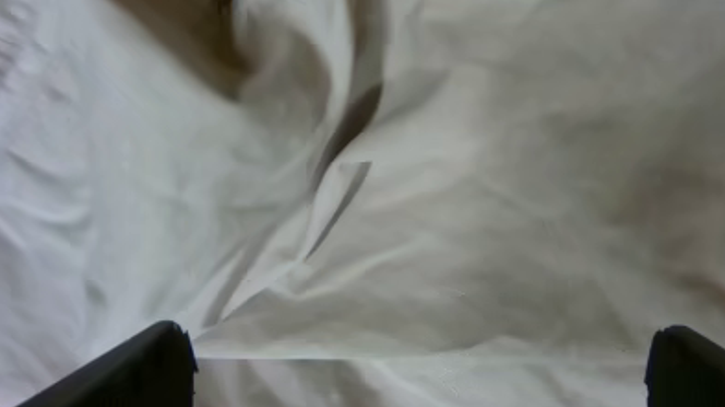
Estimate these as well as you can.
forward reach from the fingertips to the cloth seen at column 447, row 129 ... 9.2 centimeters
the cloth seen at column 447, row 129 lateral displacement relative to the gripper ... right by 0.8 centimeters
